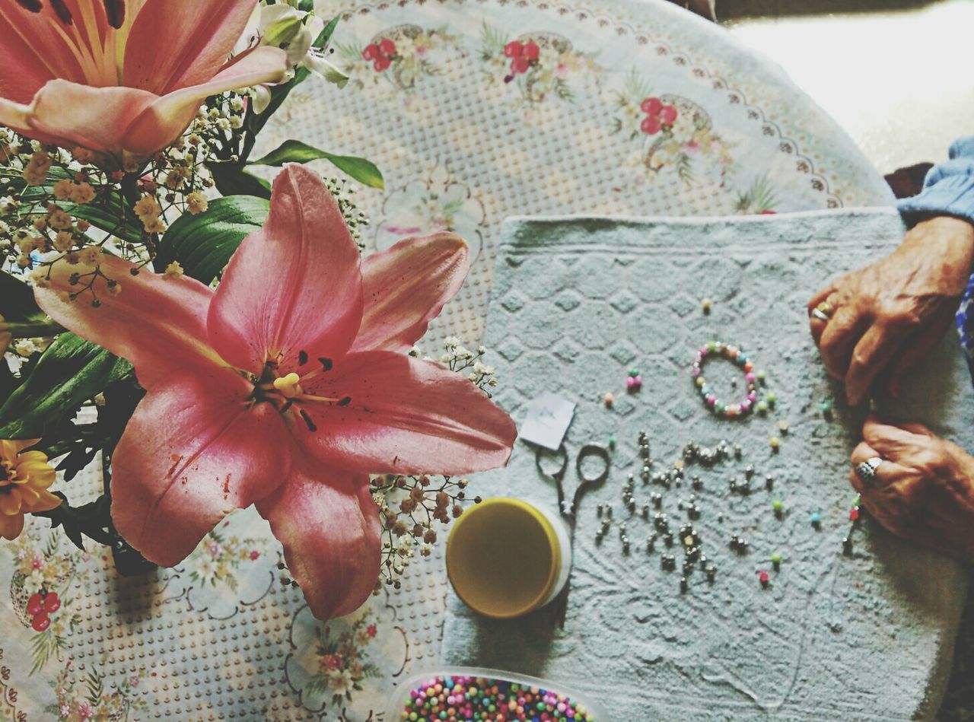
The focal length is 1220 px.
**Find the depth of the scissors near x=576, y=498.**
Around 769 millimetres.

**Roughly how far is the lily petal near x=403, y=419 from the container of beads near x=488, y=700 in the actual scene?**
Around 271 millimetres.

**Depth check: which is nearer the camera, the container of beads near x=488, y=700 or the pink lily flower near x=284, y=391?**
The pink lily flower.

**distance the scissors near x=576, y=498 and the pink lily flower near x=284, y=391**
Around 297 millimetres.

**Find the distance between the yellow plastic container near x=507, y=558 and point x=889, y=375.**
Around 263 millimetres.

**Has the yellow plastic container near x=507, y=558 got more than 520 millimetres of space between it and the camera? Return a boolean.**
True

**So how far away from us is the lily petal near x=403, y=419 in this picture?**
Around 530 millimetres.

